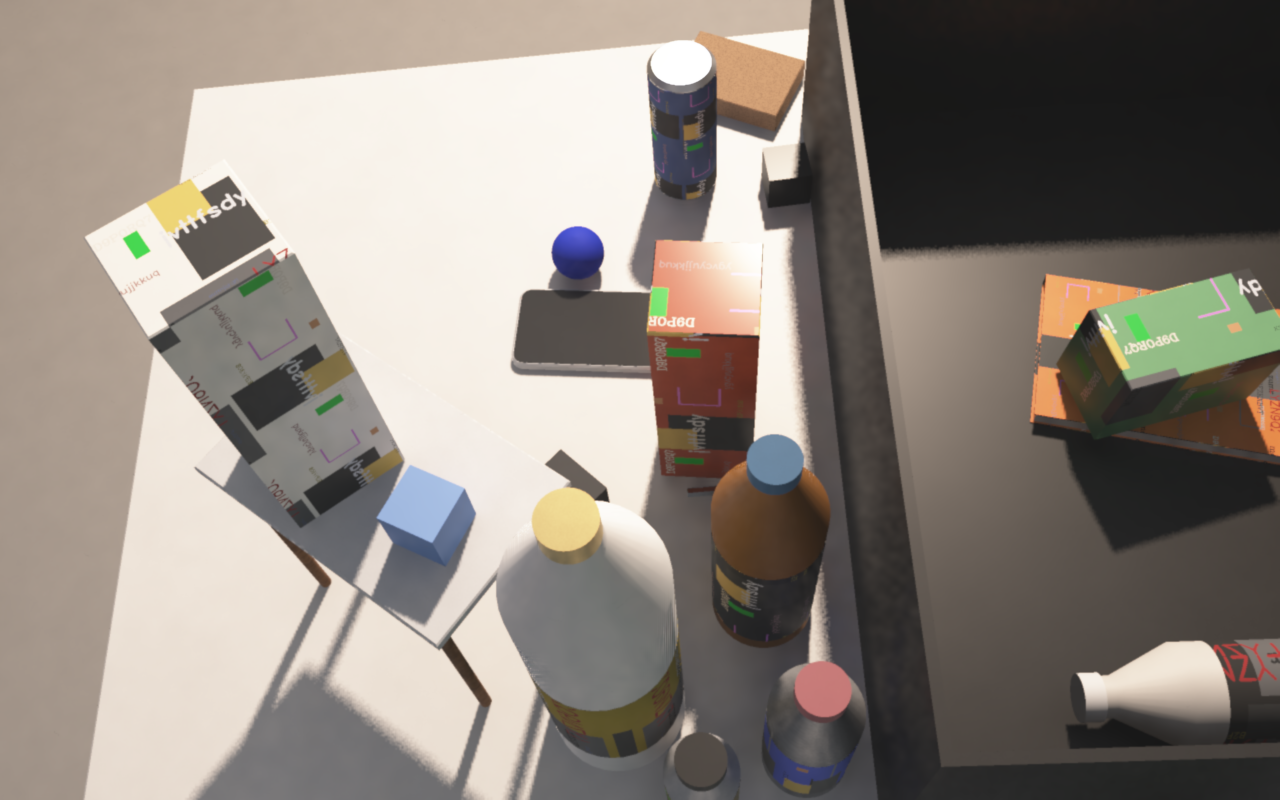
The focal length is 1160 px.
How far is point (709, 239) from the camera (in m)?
0.958
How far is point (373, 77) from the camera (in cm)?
107.1
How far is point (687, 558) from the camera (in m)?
0.824
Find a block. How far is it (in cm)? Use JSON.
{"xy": [786, 175], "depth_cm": 94.1}
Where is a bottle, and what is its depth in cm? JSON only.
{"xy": [1191, 693], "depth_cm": 69.3}
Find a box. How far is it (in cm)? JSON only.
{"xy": [249, 339], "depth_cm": 51.1}
